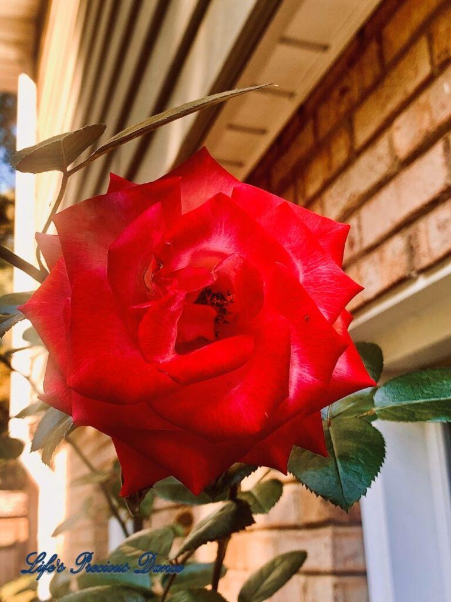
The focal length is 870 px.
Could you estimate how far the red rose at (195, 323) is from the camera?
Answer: Around 254 millimetres.
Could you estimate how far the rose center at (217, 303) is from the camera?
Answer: Around 261 millimetres.
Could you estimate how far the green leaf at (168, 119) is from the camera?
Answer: Around 280 millimetres.
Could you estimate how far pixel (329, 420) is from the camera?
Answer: Around 332 millimetres.
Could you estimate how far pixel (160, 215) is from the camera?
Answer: Around 261 millimetres.
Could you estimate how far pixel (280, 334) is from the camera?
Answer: Around 240 millimetres.
